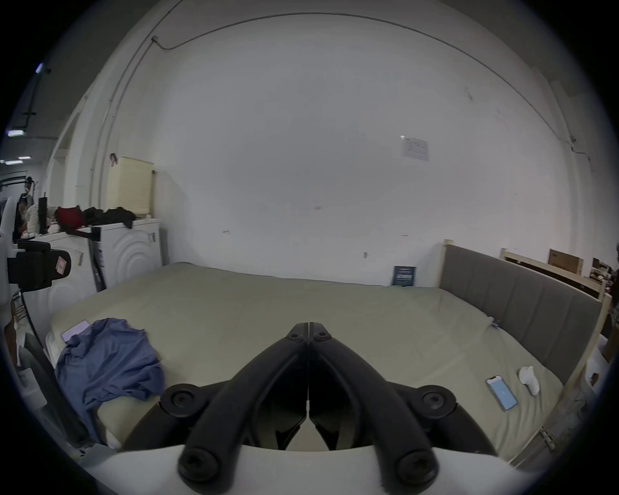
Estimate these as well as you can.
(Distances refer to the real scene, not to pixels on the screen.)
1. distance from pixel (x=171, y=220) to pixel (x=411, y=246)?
I get 1830 mm.
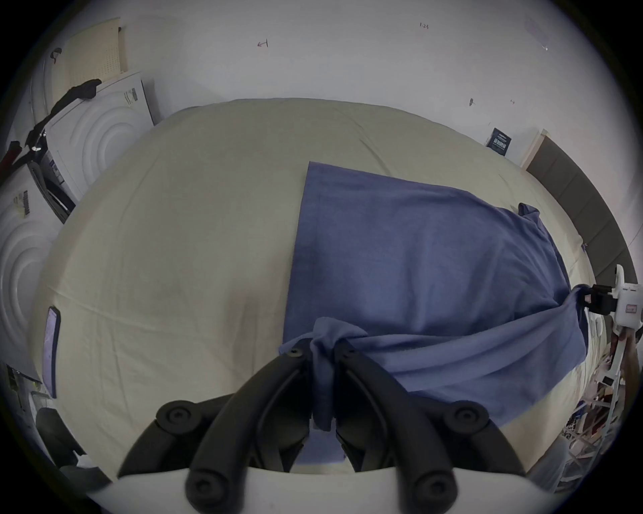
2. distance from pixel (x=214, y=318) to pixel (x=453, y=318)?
I get 216 mm.
